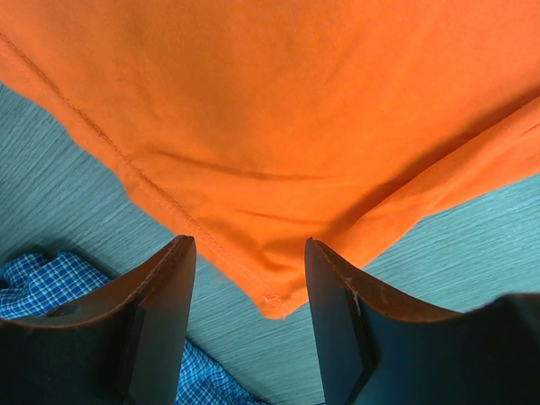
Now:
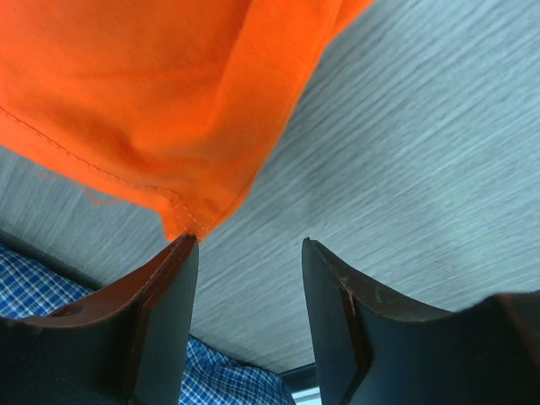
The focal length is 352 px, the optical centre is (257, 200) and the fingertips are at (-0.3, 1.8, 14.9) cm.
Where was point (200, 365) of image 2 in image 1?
[230, 397]
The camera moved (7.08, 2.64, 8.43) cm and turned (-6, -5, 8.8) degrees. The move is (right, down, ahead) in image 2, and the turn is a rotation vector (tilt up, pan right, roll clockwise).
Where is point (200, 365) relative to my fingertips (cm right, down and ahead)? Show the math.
In image 1: (230, 397)
Lens distortion: small
With the camera's turn undone = (230, 397) rotated by (6, 5, -8.8) degrees = (287, 351)
Parallax in x = 287 - 200 = 87 px
Pixels from centre = 287 - 257 = 30 px
Depth = (focal length * move right - pixels from centre * move ahead) / parallax = (352 * 7.08 - 30 * 8.43) / 87 = (2492.16 - 252.9) / 87 = 2239.26 / 87 = 25.7 cm
Right of the camera = (x - centre x) * depth / focal length = (200 - 257) * 25.7 / 352 = -4.2 cm
Down from the camera = (y - centre y) * depth / focal length = (365 - 200) * 25.7 / 352 = 12.0 cm
Offset = (right, down, depth) - fingertips = (-4.2, 12.0, 25.7) - (-0.3, 1.8, 14.9) = (-3.9, 10.2, 10.8) cm
Would closing now pinch that exact spot? no
